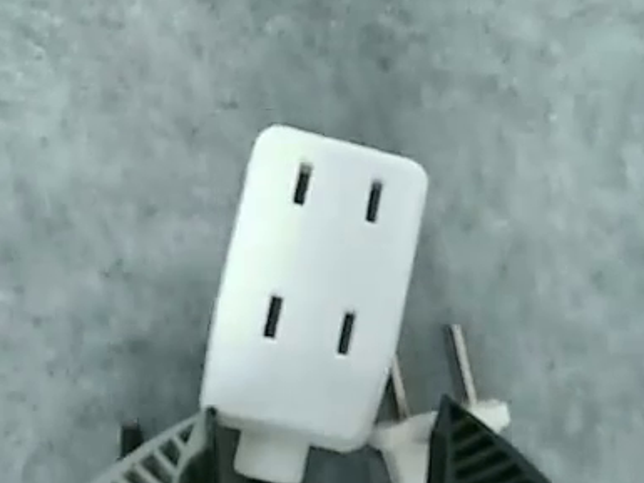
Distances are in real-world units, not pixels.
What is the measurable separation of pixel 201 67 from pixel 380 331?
64mm

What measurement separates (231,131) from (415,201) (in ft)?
0.133

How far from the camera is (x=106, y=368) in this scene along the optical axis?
131mm

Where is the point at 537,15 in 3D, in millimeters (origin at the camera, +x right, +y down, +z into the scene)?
(46, -48, 167)

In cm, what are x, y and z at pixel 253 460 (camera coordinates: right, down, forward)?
(-1.2, 3.7, 12.5)

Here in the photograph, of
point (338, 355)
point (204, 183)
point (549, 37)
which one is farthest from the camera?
point (549, 37)

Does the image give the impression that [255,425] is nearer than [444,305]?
Yes

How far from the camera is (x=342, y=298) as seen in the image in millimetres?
123

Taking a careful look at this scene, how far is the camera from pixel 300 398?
12.1 cm

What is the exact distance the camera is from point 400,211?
12.6 cm

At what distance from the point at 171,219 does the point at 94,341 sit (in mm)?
26

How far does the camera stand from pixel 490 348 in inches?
5.76

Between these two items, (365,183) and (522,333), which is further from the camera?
(522,333)

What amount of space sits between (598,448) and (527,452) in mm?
15

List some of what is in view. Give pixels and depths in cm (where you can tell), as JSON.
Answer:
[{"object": "white two-prong plug", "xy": [424, 430]}, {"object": "white two-socket outlet block", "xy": [315, 289], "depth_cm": 12.3}]

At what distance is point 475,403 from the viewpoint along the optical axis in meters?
0.140

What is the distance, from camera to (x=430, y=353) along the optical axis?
143 mm

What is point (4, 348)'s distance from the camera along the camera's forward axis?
0.420ft
